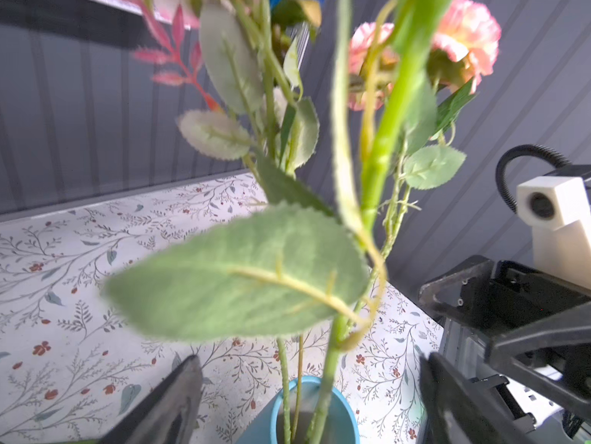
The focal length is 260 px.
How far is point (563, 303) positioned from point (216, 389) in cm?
40.6

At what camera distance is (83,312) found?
39.6 centimetres

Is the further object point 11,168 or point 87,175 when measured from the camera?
point 87,175

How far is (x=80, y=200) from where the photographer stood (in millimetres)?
570

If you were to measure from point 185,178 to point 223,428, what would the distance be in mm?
577

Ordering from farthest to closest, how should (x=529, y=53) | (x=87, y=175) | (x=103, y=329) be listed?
(x=87, y=175) → (x=529, y=53) → (x=103, y=329)

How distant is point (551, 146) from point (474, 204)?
0.164 metres

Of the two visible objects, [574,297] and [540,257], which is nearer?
[574,297]

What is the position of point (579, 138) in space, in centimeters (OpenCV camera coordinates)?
(52.3, -14.3, 43.6)

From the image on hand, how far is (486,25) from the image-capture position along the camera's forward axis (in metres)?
0.173

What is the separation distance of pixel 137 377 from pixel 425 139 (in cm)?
43.3

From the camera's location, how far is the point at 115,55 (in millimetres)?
467

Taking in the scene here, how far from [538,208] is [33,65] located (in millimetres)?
646

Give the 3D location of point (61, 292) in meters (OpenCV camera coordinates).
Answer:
(-0.347, 0.098, 0.408)

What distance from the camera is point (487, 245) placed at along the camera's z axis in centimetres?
57.2

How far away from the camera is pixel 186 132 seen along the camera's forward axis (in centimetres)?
11.0

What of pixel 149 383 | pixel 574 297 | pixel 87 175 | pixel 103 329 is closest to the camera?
pixel 574 297

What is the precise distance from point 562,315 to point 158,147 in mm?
716

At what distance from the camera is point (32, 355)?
1.127ft

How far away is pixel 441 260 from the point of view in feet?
2.122

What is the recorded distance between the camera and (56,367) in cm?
34.2

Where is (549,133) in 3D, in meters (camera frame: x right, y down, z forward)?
(0.487, -0.159, 0.458)
